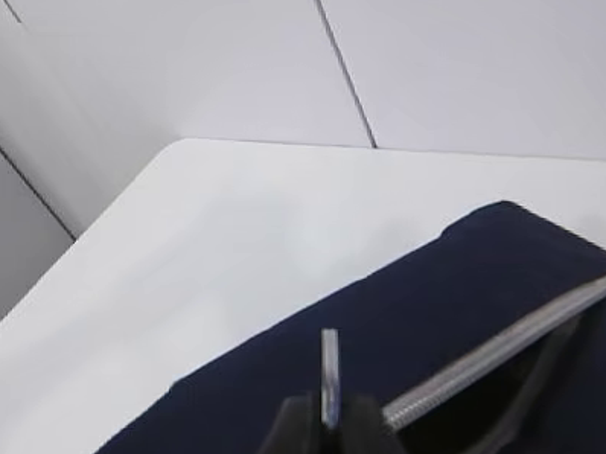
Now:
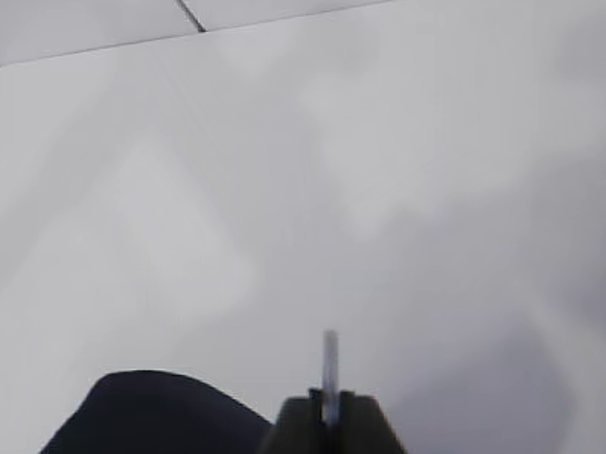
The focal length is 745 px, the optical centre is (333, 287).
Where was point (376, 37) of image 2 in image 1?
[537, 183]
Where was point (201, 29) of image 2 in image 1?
[374, 145]
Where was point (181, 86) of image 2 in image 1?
[349, 188]
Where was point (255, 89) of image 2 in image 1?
[417, 204]
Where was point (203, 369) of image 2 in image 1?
hidden
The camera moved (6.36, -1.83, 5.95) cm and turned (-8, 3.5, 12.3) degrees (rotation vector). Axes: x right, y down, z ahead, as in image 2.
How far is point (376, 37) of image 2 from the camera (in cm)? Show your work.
Same point in image 1: (537, 183)
Lens distortion: small
Corrected for the turn = (537, 183) rotated by (8, -3.5, -12.3) degrees = (457, 39)
Parallax in x = 457 − 376 = 81 px
Pixels from centre = 457 − 333 = 124 px
Depth = (focal length × move right − pixels from centre × move ahead) / parallax = (745 × 6.36 − 124 × 5.95) / 81 = (4738.2 − 737.8) / 81 = 4000.4 / 81 = 49.4 cm
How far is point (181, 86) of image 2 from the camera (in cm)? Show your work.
Same point in image 1: (349, 188)
Lens distortion: small
Corrected for the turn = (349, 188) rotated by (8, -3.5, -12.3) degrees = (270, 84)
Parallax in x = 270 − 181 = 89 px
Pixels from centre = 270 − 333 = -63 px
Depth = (focal length × move right − pixels from centre × move ahead) / parallax = (745 × 6.36 − (-63) × 5.95) / 89 = (4738.2 − (-374.85)) / 89 = 5113.05 / 89 = 57.5 cm
